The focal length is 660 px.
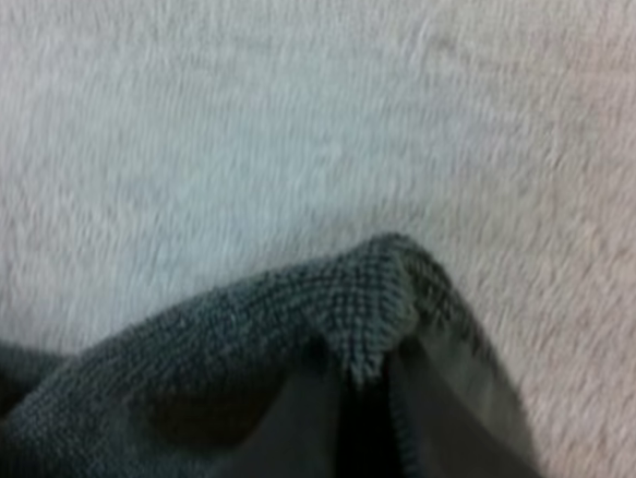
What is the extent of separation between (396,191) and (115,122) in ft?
0.300

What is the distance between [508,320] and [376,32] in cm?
9.7

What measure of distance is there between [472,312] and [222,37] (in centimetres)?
11.6

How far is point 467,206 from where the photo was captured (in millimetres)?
198

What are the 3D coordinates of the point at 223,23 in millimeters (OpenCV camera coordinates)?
(-30, -69, 214)

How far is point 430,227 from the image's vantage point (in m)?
0.198

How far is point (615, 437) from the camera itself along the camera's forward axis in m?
0.185

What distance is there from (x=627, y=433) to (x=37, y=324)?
175 millimetres

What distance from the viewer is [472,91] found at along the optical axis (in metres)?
0.203

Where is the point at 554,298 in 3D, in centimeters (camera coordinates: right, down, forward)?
(6.8, 1.7, 19.2)

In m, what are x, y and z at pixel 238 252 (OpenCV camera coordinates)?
(-0.024, 0.004, 0.203)

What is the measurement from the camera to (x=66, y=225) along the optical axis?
0.686 ft

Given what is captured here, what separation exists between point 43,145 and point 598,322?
177 mm

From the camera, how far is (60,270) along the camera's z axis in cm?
20.7

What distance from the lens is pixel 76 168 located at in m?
0.211

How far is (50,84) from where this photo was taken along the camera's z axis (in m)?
0.216

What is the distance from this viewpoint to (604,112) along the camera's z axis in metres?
0.199
